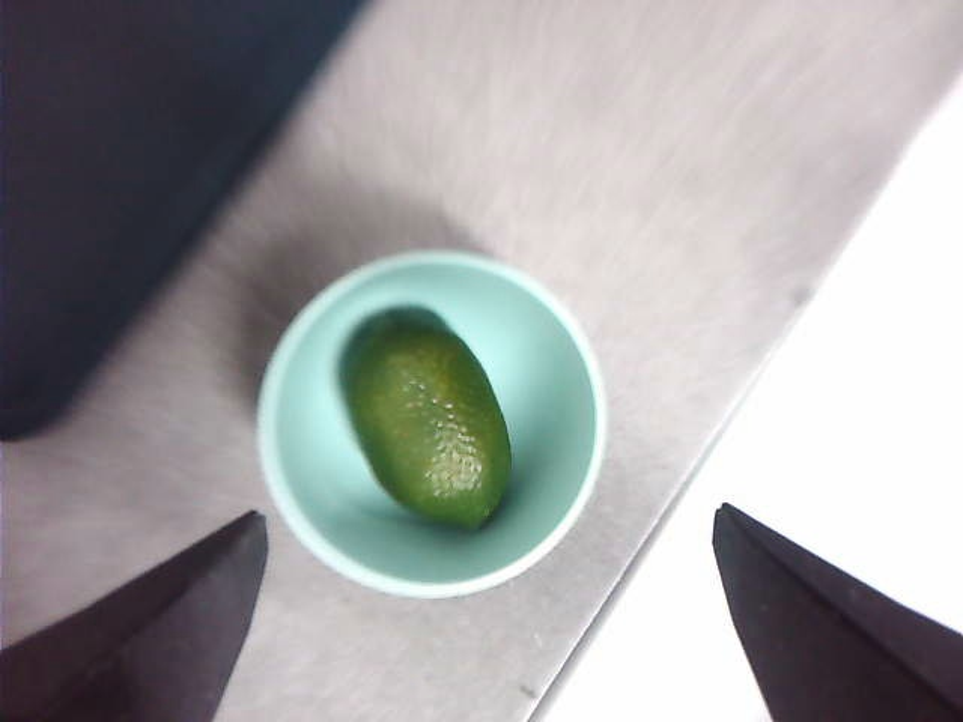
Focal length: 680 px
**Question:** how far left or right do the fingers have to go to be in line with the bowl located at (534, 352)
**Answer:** Roughly 1.6 cm to the right for the bowl located at (534, 352).

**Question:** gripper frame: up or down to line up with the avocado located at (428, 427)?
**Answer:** In the tool frame, the vertical direction toward the avocado located at (428, 427) is down.

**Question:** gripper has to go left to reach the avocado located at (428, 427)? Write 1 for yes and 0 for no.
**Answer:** 1

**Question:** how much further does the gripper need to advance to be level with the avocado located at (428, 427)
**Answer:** Roughly 11.5 cm ahead of the tips.

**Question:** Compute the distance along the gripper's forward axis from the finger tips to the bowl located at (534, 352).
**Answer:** About 14.6 cm.

